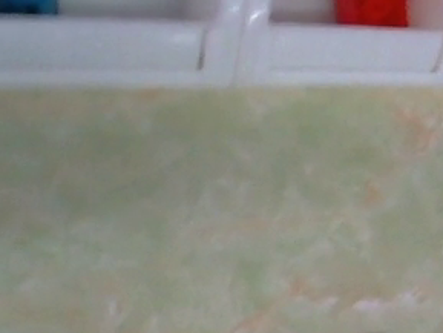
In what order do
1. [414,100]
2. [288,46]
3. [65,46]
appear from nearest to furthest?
[65,46], [288,46], [414,100]

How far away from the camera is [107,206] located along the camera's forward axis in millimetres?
273

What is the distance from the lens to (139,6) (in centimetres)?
30.5

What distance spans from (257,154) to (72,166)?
8.9 centimetres

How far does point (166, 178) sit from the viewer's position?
0.933ft

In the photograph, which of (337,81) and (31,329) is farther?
(337,81)

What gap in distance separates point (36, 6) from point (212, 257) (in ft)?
0.435

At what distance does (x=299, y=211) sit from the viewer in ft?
0.976

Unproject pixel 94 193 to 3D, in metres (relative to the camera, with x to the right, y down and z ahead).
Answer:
(-0.057, 0.013, 0.274)

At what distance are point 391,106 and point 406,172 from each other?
0.038m

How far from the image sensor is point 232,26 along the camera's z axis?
0.851ft

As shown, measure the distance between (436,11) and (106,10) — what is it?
0.542 feet

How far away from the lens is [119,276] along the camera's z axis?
26.5cm

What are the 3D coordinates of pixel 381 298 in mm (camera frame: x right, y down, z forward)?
(80, 66, 295)

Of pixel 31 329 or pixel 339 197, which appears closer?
pixel 31 329

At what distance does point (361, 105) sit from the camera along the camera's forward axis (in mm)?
325

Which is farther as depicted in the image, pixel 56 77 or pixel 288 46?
pixel 288 46

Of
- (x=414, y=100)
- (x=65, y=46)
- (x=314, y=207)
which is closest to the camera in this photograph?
(x=65, y=46)

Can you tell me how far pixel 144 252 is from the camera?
0.272 meters

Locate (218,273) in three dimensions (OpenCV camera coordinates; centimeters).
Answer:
(-0.1, 5.0, 27.7)

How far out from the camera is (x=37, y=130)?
27.6 cm

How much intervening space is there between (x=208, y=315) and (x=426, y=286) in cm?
11.7
